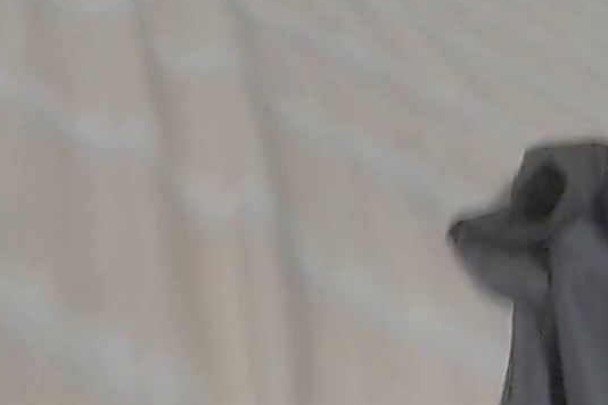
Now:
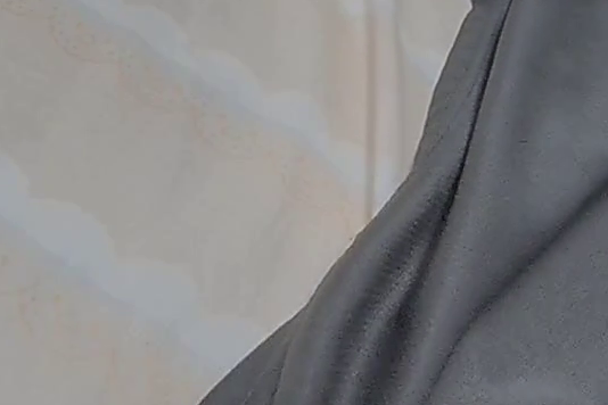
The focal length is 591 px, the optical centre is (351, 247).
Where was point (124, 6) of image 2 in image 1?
out of view
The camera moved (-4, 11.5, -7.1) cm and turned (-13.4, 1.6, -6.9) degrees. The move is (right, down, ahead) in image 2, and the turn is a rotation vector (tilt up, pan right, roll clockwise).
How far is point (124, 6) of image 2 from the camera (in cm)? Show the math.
Same point in image 1: out of view, so can't triangulate
Estimated depth ≈ 18.7 cm
